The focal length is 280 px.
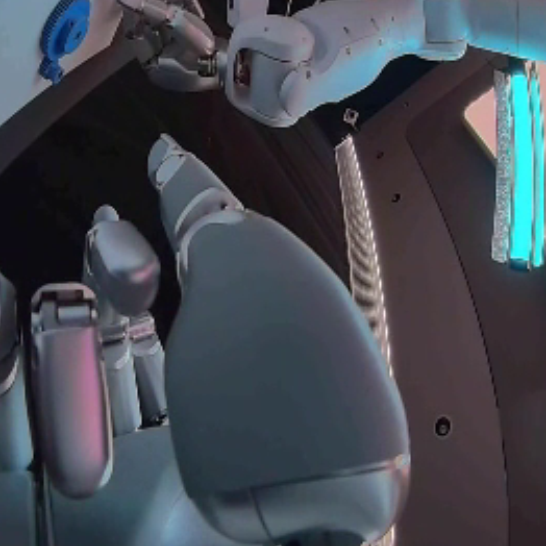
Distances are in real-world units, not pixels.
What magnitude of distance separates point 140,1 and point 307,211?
5.097 feet

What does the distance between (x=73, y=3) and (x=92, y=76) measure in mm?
232

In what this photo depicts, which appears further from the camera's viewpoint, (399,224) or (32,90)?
(399,224)

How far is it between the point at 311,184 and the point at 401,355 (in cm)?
106.8

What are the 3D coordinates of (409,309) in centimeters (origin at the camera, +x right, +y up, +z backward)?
(82.5, -17.3, -163.8)

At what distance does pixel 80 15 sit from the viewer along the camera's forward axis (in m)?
0.170

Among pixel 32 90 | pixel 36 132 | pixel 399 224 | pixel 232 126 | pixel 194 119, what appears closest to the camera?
pixel 32 90

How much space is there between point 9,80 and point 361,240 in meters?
2.191

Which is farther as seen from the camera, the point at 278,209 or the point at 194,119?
the point at 278,209

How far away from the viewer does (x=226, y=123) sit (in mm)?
1260

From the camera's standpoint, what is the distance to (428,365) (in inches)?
55.49

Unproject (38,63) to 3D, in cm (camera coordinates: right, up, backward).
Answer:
(-21.1, 16.6, -17.2)

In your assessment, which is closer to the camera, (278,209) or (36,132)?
(36,132)

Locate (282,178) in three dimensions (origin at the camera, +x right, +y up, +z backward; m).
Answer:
(0.064, 0.429, -1.592)

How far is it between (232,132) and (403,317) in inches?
49.93

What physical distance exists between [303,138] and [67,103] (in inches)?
82.47

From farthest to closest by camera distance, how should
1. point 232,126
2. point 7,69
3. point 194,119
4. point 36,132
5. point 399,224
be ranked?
point 399,224 > point 232,126 > point 194,119 > point 36,132 > point 7,69

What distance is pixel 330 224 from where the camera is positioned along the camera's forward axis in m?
2.035

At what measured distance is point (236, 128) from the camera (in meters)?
1.334

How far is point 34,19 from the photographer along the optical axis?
0.424 feet

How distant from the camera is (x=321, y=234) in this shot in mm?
1823

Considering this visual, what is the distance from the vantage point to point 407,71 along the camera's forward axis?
8.711ft

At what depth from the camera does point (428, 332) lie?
1499 mm
